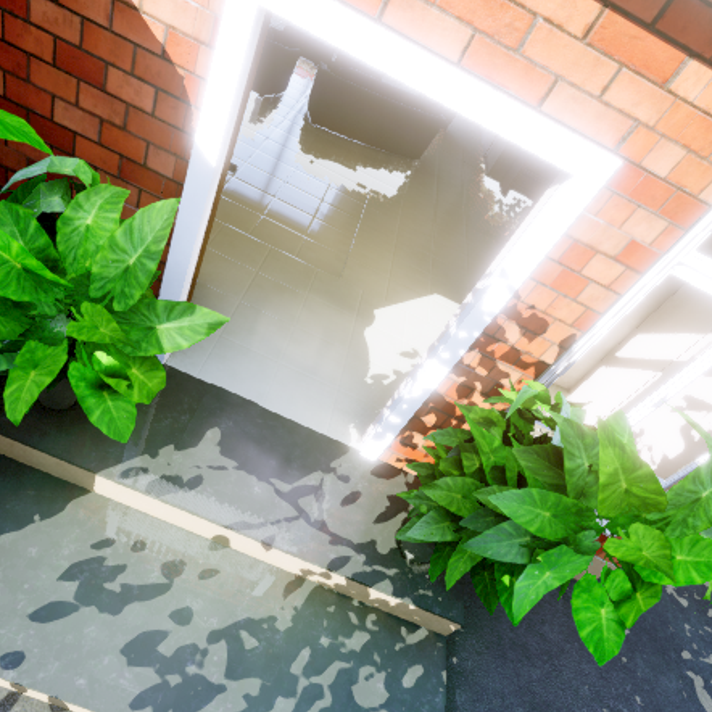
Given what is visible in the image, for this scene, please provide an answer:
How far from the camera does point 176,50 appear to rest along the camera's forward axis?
7.73 feet

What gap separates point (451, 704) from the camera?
298 centimetres

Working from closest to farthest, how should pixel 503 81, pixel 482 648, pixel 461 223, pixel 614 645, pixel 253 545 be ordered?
pixel 614 645
pixel 503 81
pixel 253 545
pixel 482 648
pixel 461 223

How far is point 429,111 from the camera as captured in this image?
8424 mm

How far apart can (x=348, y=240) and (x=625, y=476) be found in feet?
15.5

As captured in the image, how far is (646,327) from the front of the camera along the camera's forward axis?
5090 mm

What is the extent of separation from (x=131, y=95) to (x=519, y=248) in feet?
6.51

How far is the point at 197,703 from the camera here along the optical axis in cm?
224

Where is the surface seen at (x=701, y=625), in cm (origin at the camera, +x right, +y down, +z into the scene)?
(293, 233, 452)

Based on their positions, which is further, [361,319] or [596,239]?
[361,319]

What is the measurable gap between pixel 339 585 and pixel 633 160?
2.58 meters

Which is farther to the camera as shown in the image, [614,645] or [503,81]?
[503,81]

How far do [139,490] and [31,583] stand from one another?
676 mm

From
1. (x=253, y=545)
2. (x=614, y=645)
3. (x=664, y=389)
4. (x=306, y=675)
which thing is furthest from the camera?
(x=664, y=389)

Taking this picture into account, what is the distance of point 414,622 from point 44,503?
2290mm

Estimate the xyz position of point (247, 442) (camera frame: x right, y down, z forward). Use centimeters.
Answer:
(-72, 57, 327)

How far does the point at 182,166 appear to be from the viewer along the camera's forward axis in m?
2.64

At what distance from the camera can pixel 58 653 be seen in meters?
2.13

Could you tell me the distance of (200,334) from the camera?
1763 millimetres

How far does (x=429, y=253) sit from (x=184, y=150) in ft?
14.5

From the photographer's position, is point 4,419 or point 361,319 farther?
point 361,319

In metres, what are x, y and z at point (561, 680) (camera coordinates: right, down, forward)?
(1.39, 2.23, 3.47)

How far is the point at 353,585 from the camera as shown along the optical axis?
2.94 m
